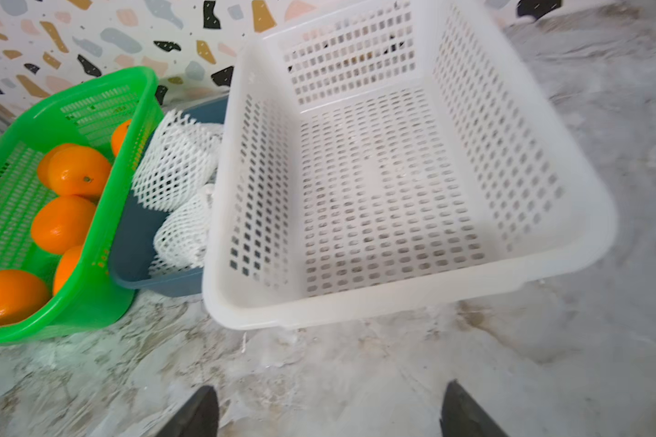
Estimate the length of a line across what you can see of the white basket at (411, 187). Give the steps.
True span ≈ 26.6 cm
Edges: (217, 179), (558, 117)
Span in pixels = √((558 - 217)² + (179 - 117)²) = 347 px
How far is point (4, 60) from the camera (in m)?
0.560
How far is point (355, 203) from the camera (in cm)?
34.6
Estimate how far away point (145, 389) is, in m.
0.312
